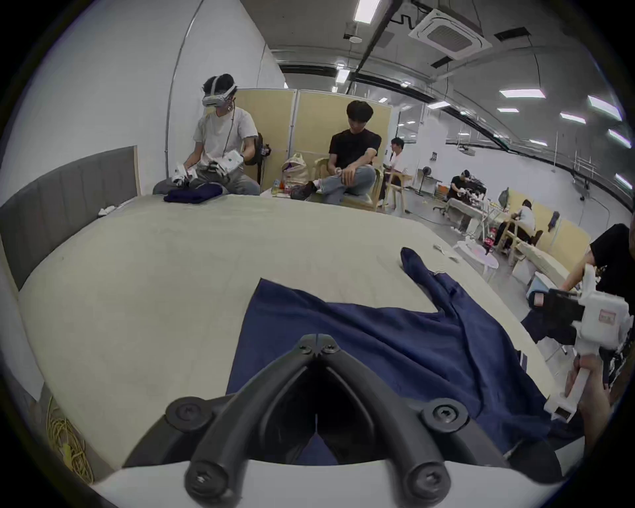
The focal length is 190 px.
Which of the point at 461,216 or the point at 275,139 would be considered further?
the point at 461,216

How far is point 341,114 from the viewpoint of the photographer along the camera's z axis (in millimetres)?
1547

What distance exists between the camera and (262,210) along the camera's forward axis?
0.80 metres

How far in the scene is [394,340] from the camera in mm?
279

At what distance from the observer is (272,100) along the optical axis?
1.45 m

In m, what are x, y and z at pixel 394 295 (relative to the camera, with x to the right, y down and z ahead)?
(0.185, 0.098, 0.419)

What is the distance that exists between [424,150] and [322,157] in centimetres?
674.5

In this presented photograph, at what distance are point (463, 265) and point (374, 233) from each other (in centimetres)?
41.7

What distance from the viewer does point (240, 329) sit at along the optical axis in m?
0.29

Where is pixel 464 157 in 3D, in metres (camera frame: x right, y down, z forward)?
(6.423, -4.259, 5.826)

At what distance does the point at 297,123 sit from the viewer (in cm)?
160.1

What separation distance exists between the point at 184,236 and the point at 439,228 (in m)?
3.51

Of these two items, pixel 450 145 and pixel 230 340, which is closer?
pixel 230 340

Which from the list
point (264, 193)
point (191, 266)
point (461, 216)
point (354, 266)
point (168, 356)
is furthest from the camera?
point (461, 216)

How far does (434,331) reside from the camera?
0.31 m

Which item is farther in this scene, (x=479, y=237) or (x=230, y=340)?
(x=479, y=237)

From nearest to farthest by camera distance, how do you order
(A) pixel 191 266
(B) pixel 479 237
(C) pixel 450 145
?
(A) pixel 191 266 → (B) pixel 479 237 → (C) pixel 450 145

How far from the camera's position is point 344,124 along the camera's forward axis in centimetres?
159.7

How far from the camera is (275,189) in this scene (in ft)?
5.38

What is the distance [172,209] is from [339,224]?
79.8cm

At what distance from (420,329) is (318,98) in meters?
2.09

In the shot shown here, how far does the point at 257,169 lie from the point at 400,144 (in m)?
2.43

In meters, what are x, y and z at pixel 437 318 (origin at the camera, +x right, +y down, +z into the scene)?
(0.262, 0.139, 0.342)
